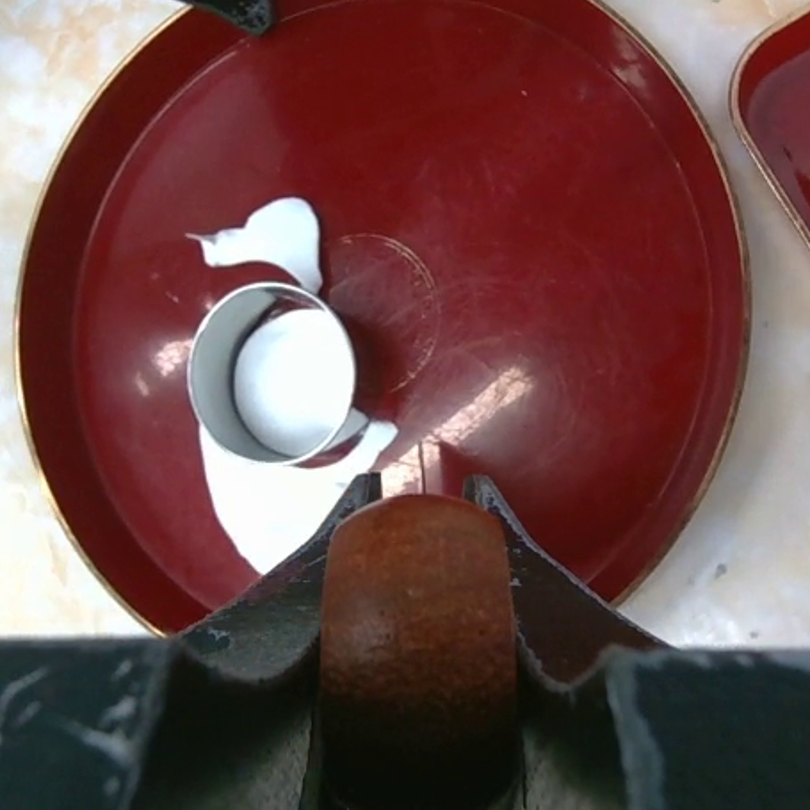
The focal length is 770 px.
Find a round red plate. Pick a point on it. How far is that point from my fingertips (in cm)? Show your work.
Where the fingertips would meet: at (428, 494), depth: about 14.9 cm
Round red plate: at (445, 102), depth: about 32.0 cm
Forward = object depth - fingertip depth = 32.0 - 14.9 = 17.1 cm
Right of the fingertips: about 0.2 cm
Down from the fingertips: about -13.9 cm
Total distance = sqrt(forward^2 + right^2 + down^2) = sqrt(17.1^2 + 0.2^2 + (-13.9)^2) = 22.0 cm
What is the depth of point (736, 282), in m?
0.278
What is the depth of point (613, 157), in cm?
30.1
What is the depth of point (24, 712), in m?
0.032
